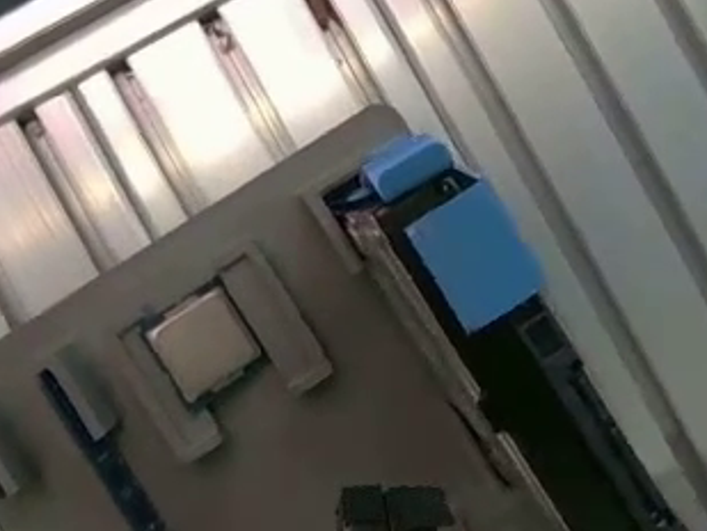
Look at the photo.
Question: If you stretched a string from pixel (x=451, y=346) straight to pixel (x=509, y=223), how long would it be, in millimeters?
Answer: About 29 mm.

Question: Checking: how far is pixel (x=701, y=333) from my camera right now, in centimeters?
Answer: About 35.9 cm.

